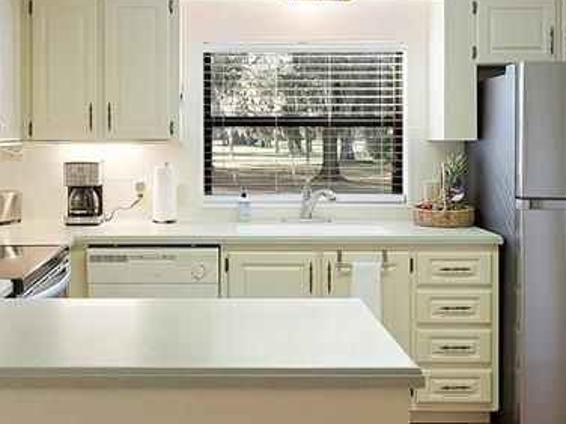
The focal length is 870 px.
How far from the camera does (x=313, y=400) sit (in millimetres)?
1887

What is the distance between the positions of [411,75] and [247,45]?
0.92 meters

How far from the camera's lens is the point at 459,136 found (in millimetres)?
4506

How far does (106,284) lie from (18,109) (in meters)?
0.99

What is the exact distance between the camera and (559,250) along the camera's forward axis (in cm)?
407

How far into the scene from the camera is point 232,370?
1865mm

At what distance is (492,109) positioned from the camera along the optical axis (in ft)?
14.4

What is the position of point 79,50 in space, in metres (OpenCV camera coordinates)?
(-1.04, -0.83, 4.30)

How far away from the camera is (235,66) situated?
15.7 ft

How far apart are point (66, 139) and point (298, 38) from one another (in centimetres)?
139

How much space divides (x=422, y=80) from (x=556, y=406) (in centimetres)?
182

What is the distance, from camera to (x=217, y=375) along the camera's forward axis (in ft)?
6.09

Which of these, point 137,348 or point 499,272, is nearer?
point 137,348

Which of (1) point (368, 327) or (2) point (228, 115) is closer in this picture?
(1) point (368, 327)

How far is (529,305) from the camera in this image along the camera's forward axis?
410 centimetres

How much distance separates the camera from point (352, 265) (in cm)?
423

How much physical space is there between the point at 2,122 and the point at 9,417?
91.1 inches

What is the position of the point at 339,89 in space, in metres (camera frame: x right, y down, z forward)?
(0.31, -0.69, 4.84)

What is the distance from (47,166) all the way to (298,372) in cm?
310

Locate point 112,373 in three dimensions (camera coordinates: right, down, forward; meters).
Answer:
(-0.36, 0.34, 1.83)
